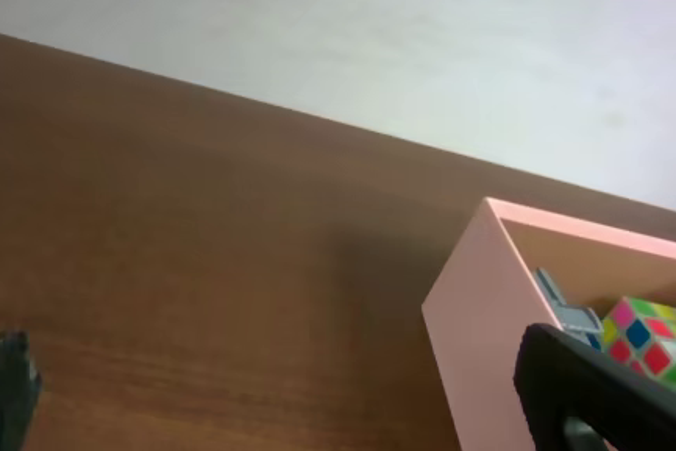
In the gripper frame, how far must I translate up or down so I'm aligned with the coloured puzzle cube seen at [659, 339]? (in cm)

16.3 cm down

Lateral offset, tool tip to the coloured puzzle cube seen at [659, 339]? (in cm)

24.1 cm right

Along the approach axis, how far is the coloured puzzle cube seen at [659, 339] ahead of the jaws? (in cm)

17.1 cm

